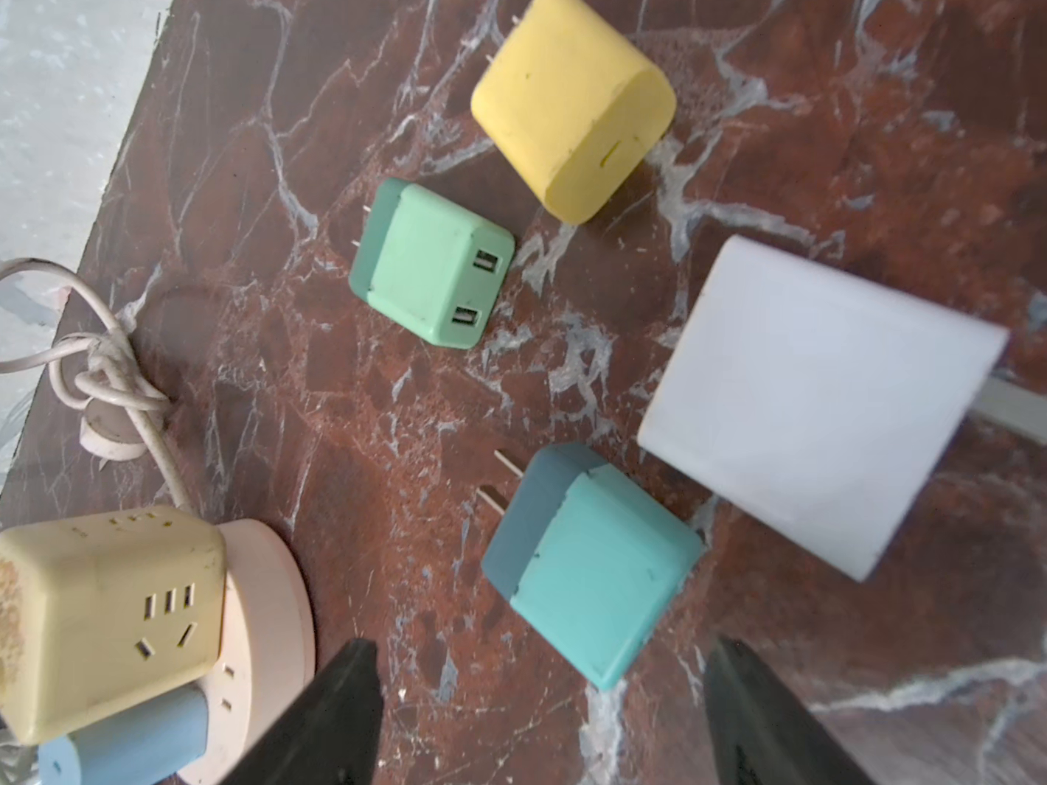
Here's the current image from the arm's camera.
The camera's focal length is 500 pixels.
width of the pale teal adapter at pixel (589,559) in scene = 2 in.
